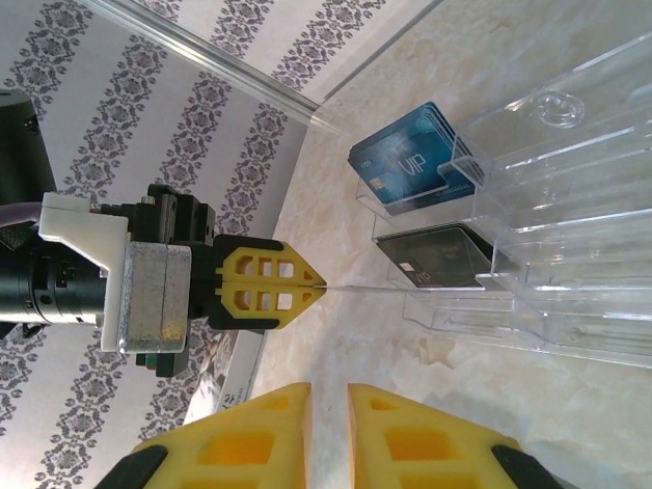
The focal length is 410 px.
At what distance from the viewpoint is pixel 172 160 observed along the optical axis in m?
0.789

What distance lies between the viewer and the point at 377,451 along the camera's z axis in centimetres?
6.2

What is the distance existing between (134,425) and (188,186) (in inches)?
17.66

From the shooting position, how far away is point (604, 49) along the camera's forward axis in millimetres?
275

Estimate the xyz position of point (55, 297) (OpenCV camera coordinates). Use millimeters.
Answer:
(-144, 28, 216)

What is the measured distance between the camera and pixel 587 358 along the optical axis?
0.214 m

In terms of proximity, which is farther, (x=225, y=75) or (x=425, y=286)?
(x=225, y=75)

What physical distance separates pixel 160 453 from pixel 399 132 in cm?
21.6

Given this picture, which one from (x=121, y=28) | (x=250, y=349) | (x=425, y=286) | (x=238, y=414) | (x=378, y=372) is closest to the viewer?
(x=238, y=414)

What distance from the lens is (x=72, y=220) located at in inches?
5.85

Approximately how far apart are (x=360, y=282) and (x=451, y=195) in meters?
0.217

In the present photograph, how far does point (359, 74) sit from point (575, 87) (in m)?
0.459

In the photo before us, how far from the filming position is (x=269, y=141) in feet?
2.887

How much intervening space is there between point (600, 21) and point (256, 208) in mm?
668

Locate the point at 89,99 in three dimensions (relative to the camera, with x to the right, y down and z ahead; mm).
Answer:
(-424, -261, 732)

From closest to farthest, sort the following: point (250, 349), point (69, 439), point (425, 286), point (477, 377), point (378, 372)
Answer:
point (477, 377) < point (425, 286) < point (378, 372) < point (250, 349) < point (69, 439)

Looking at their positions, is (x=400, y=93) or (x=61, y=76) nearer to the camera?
(x=400, y=93)

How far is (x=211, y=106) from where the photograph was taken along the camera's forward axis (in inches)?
32.68

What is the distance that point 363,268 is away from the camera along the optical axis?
1.489ft

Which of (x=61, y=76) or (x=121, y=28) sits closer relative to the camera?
(x=61, y=76)

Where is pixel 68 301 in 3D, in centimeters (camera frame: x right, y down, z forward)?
(-13.8, 3.1, 21.7)

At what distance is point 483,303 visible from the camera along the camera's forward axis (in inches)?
11.37

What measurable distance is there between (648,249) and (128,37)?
2.854ft
